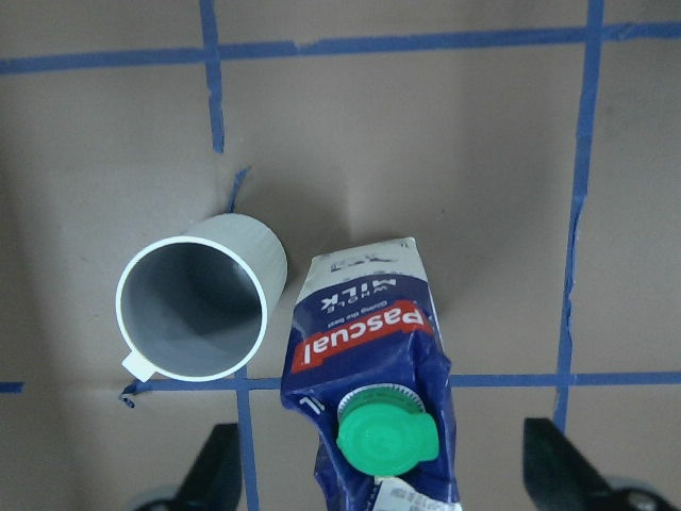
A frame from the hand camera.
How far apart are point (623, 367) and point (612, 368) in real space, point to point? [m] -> 0.008 m
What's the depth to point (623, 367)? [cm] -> 36.5 cm
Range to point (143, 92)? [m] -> 0.331 m
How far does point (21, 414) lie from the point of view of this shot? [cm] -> 39.8 cm
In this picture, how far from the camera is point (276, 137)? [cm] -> 33.5 cm
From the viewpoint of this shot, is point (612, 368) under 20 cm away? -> no
